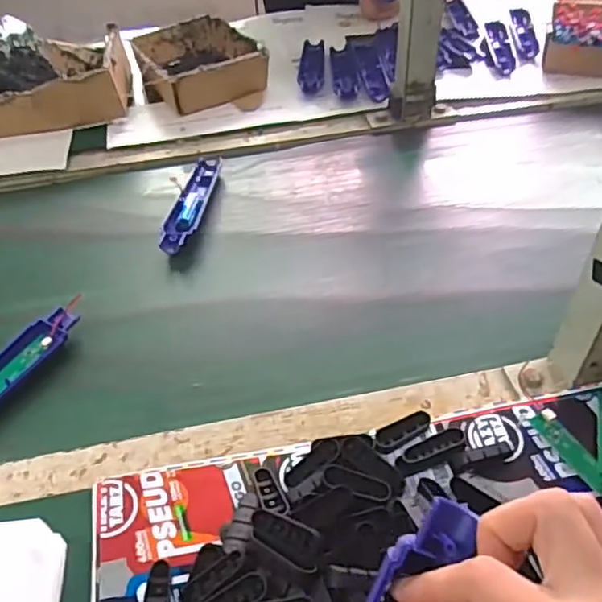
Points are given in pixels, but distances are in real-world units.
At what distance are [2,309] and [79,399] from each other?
16.6 cm

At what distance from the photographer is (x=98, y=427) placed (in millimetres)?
526

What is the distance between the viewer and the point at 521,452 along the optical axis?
0.46 meters

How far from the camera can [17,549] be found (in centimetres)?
38.7

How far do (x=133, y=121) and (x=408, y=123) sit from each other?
37.9cm

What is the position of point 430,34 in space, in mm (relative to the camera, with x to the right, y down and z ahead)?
(157, -325, 742)

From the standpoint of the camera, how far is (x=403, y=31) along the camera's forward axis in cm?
75.5

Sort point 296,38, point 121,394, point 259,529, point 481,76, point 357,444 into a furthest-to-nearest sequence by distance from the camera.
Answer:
point 296,38
point 481,76
point 121,394
point 357,444
point 259,529

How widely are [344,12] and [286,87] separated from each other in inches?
12.11

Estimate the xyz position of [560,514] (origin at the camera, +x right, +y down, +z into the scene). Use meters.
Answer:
(0.099, 0.081, 0.232)

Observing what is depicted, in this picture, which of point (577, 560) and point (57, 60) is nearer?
point (577, 560)

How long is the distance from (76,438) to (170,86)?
20.26 inches

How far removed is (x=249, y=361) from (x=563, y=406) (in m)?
0.26

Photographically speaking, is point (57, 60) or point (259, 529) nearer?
point (259, 529)

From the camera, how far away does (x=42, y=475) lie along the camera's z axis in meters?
0.47

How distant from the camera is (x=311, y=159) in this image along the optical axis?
0.78m

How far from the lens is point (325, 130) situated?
0.82 metres

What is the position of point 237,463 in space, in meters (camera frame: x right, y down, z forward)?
(-0.048, 0.122, 0.459)

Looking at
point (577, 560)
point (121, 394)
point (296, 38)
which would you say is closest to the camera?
point (577, 560)

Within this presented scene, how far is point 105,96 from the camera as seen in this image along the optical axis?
81.0cm

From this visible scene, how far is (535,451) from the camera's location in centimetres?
46.1

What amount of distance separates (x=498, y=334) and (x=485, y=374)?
61mm

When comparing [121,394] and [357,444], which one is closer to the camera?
[357,444]
